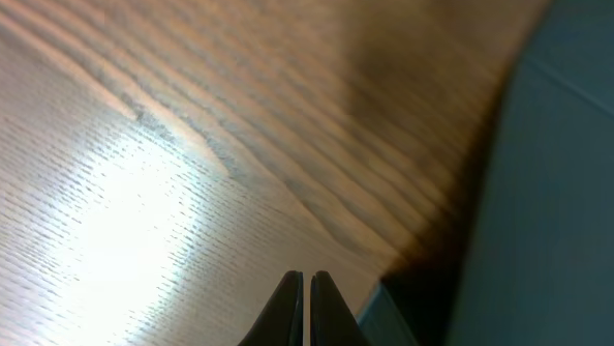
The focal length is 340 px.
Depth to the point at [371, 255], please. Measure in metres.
0.222 metres.
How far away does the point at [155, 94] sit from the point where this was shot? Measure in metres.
0.182 metres.
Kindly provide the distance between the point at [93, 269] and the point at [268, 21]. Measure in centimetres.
18.1 centimetres.
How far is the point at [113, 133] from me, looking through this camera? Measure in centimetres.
18.5 centimetres.
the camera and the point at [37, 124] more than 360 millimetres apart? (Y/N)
N.
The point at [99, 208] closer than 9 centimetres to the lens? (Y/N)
N.
